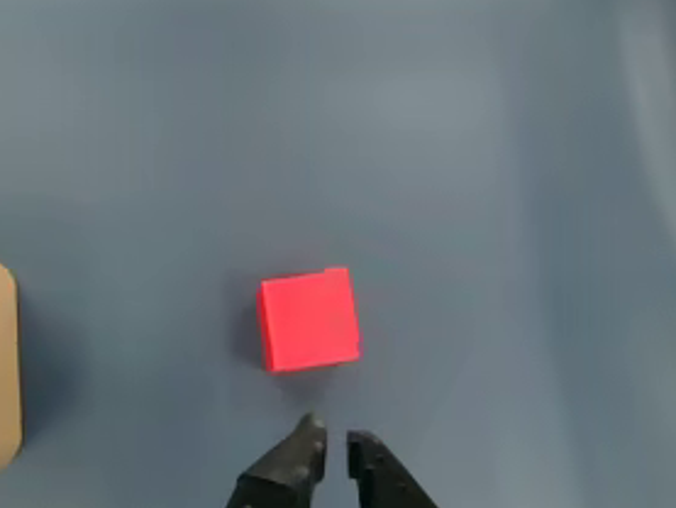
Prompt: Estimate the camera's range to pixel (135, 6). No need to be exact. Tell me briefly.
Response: Its depth is about 0.23 meters.

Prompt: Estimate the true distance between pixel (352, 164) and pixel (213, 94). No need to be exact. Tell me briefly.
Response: Roughly 0.06 meters in a straight line.

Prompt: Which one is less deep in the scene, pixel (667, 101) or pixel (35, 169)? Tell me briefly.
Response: Pixel (35, 169).

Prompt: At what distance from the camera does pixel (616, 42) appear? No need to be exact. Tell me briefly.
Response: The camera is 0.27 meters from pixel (616, 42).

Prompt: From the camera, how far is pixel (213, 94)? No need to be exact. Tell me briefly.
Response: Somewhere near 0.23 meters.

